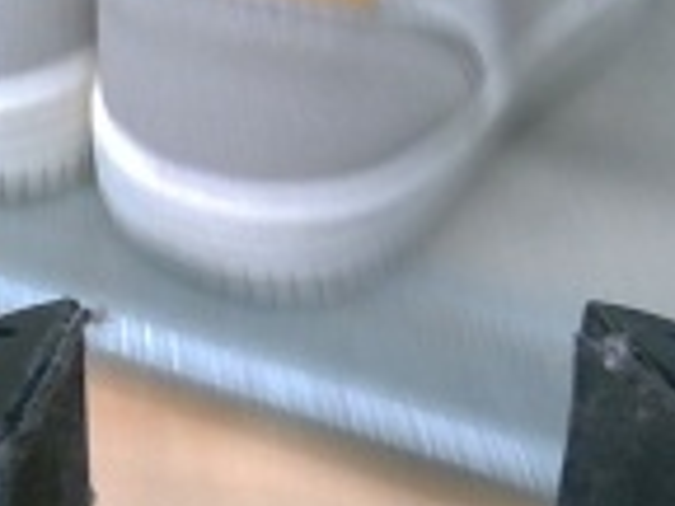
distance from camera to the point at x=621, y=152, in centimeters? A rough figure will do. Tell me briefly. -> Along the camera's viewing axis, the point at x=621, y=152 is 20 centimeters out.
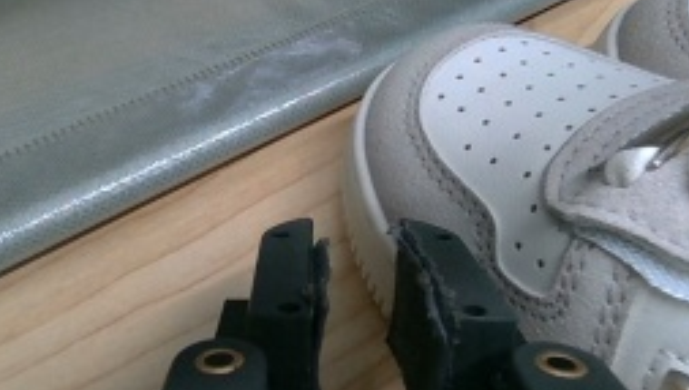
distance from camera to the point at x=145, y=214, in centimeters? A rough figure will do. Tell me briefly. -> Along the camera's viewing axis, the point at x=145, y=214 is 13 centimeters out.
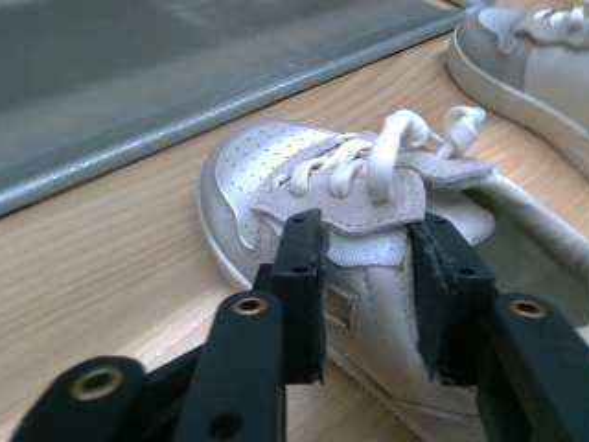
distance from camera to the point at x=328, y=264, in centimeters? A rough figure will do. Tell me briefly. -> Along the camera's viewing axis, the point at x=328, y=264 is 10 centimeters out.
